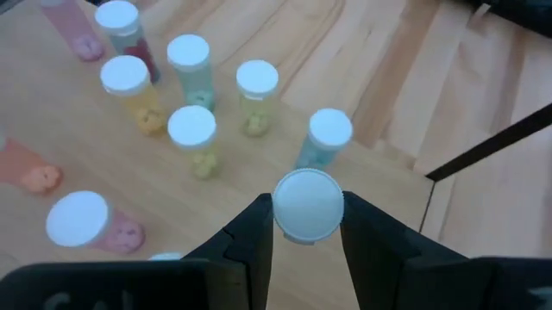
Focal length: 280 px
- If the small pink bottle at x=75, y=24 were pushed toward the left edge of the photo, would it get horizontally farther from the small white-capped medicine bottle at x=188, y=46?
- Yes
- If the robot kept only the left half of the image, would the small pink bottle at x=75, y=24 still be visible?
- Yes
- Which side of the frame, right or left, is free of the small white-capped medicine bottle at x=188, y=46?
- Right
- If you cut the photo in half but wanted to keep the wide white cap at x=192, y=124, which half would you throw away, left or right?
- Right
